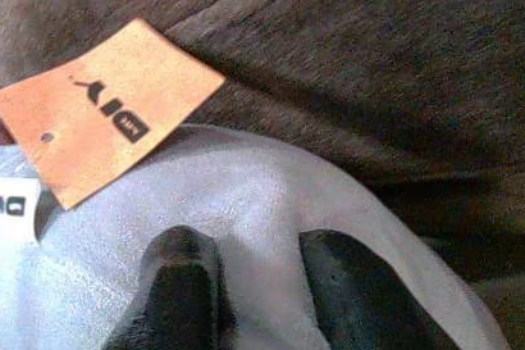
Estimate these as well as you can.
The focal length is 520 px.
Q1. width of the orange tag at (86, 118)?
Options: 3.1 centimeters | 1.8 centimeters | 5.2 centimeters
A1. 5.2 centimeters

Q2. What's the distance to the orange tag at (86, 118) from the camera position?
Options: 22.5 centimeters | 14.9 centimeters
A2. 14.9 centimeters

